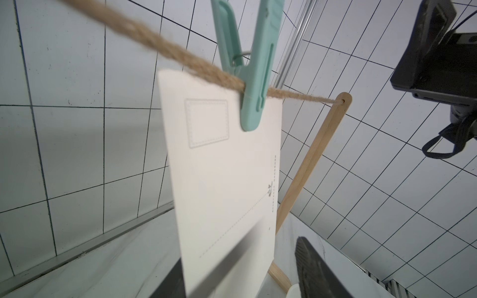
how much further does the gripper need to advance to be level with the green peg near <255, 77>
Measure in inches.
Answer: about 0.6 in
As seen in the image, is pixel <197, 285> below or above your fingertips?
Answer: below
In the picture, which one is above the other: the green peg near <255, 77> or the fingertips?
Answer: the green peg near <255, 77>
